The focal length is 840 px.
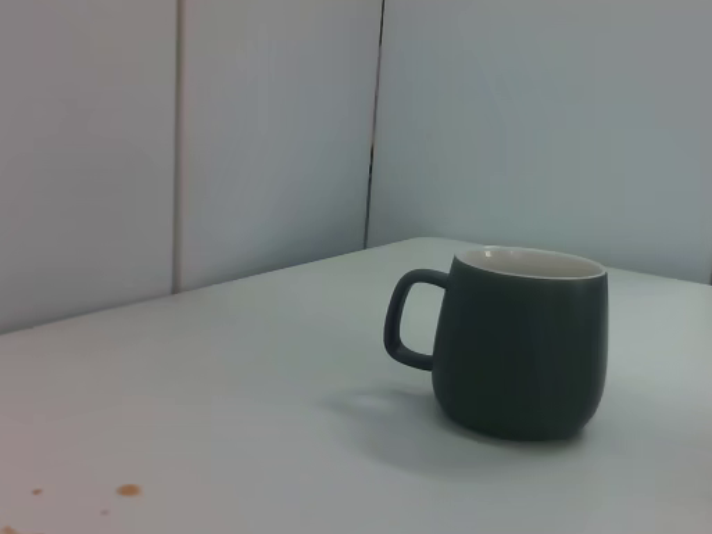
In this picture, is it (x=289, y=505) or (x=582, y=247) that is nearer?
(x=289, y=505)

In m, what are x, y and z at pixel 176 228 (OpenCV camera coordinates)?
(-0.139, -0.030, 0.663)

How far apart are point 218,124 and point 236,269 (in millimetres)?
130

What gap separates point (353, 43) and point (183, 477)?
1.914 feet

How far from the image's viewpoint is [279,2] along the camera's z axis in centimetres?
73.4

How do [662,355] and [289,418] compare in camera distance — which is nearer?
[289,418]

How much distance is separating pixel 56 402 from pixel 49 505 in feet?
0.375

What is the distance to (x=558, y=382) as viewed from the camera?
423mm

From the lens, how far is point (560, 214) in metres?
0.890

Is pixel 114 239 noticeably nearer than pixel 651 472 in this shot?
No

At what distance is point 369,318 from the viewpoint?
2.110 feet

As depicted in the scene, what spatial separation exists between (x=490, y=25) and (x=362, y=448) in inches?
23.06

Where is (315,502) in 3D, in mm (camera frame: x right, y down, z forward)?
(-17, 100, 357)

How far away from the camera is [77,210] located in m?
0.580

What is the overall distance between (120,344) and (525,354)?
27.1cm

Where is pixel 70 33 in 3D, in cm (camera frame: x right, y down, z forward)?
(-18.0, -14.7, 54.8)

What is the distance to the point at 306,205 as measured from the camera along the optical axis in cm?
83.0

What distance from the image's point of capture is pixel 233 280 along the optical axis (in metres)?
0.741

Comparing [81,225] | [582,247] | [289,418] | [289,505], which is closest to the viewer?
[289,505]

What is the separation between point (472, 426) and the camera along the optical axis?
0.441 m

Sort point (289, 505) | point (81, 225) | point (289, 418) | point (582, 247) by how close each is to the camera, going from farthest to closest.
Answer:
point (582, 247)
point (81, 225)
point (289, 418)
point (289, 505)

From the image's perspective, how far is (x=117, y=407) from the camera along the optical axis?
17.71 inches

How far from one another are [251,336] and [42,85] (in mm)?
208
